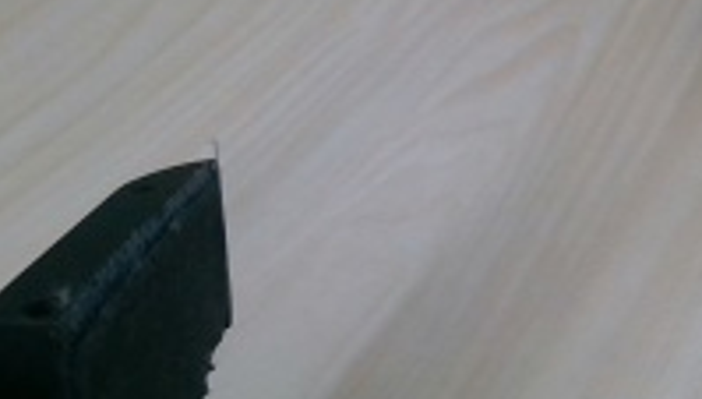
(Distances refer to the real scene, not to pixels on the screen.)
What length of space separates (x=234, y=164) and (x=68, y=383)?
0.200 metres

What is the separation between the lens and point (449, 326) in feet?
0.779

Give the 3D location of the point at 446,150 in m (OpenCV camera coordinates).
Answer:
(0.034, -0.017, 0.268)

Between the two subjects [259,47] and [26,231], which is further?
[259,47]

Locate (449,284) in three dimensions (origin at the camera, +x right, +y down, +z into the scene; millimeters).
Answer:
(32, 27, 244)

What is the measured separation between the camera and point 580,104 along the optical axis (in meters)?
0.278

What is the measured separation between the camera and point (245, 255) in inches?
9.82

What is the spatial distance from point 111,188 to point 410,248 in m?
0.099

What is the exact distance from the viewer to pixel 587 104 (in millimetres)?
278

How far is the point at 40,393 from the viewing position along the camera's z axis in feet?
0.227

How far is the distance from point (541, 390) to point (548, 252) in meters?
0.046

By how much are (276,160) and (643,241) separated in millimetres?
128

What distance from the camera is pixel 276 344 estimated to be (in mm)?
236

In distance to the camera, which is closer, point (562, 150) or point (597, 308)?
point (597, 308)

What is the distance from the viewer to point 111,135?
27.1 cm

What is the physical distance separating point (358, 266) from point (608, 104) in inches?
4.50

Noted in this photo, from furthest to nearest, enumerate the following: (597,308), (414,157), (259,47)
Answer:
(259,47), (414,157), (597,308)

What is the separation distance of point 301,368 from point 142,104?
11.1 cm

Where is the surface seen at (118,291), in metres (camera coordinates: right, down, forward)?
(-0.021, 0.008, 0.075)

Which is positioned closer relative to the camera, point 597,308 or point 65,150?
point 597,308

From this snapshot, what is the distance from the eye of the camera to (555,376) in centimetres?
23.0

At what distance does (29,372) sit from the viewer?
0.225 feet

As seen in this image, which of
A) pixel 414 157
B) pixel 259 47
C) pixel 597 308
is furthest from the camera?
pixel 259 47
